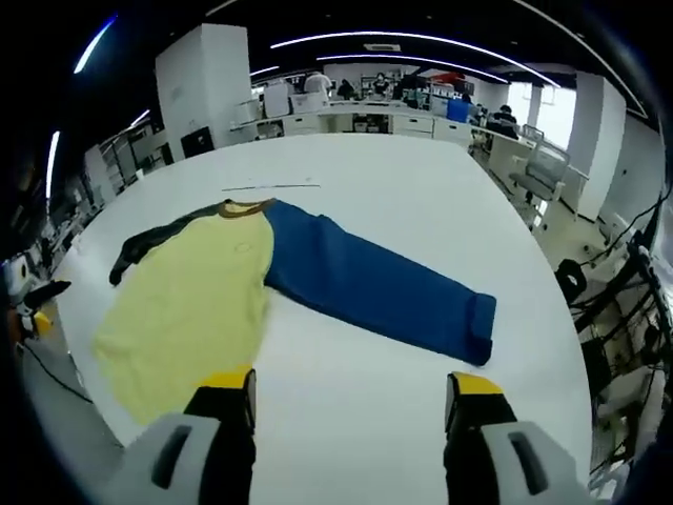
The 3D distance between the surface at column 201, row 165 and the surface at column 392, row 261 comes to 94.3 cm.
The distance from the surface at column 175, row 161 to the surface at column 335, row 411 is 356.9 cm.
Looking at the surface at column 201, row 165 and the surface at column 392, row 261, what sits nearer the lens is the surface at column 392, row 261.
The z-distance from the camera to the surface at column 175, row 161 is 216.6 cm.
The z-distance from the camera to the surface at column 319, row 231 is 30.7 cm.
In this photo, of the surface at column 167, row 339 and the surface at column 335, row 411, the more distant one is the surface at column 167, row 339.
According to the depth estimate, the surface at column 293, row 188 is 44.7 cm from the camera.
